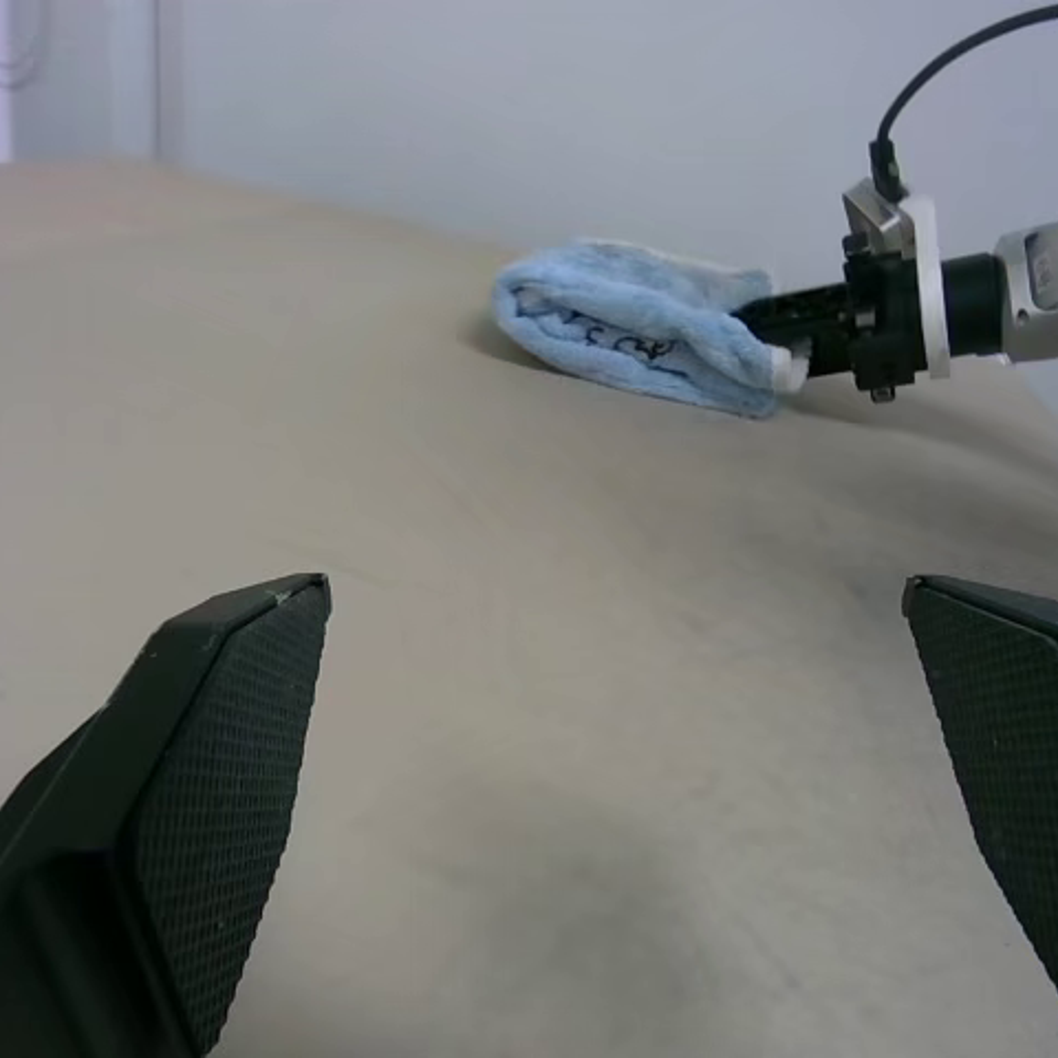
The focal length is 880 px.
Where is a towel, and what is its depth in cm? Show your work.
Position in the image: (618, 314)
Opposite edges: (494, 287), (787, 350)
Span in pixels = √((787 − 494)² + (350 − 287)²) = 300 px
Real span ≈ 14.0 cm
Distance = focal length × real span ÷ span in pixels = 880 × 14.0 ÷ 300 = 41.1 cm
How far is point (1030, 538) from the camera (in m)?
0.34
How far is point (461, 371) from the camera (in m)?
0.39
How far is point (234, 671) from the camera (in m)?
0.08
